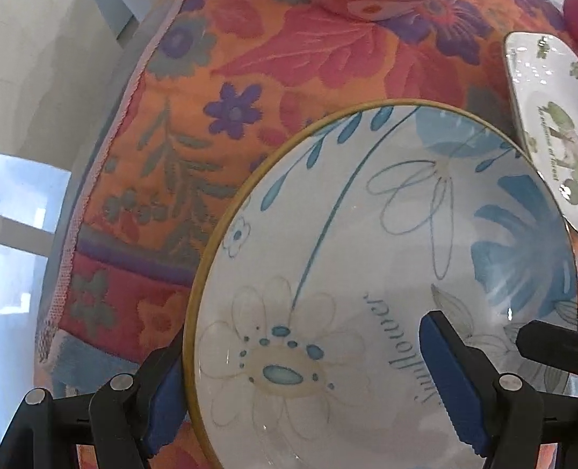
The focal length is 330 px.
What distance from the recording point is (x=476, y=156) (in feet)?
0.384

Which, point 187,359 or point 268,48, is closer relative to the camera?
point 187,359

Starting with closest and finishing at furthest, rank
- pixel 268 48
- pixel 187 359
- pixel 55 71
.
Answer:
pixel 187 359, pixel 268 48, pixel 55 71

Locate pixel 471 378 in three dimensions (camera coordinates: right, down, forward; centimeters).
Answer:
(4.7, 3.8, 7.1)

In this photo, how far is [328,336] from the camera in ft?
0.381

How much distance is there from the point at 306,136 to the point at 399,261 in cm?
5.8

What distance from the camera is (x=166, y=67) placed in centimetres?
14.3

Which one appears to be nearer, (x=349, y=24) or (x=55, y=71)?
(x=349, y=24)

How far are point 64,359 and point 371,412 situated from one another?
0.131 metres

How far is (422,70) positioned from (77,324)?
22.3 cm

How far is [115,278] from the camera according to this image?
123 mm

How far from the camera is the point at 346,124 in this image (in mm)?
108

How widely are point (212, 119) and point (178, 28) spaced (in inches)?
2.59

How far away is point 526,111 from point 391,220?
15.9 centimetres

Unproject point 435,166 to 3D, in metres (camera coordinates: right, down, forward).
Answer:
(0.057, -0.026, 0.117)

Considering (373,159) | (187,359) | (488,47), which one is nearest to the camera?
(187,359)

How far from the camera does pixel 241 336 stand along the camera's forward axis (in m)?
0.105

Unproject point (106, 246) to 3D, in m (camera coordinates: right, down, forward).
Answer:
(-0.077, 0.005, 0.125)

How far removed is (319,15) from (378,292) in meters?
0.158

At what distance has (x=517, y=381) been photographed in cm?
6.5

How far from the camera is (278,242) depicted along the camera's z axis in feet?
0.369

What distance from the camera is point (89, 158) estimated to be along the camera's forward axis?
0.421 feet

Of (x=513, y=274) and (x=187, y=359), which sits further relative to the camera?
(x=513, y=274)
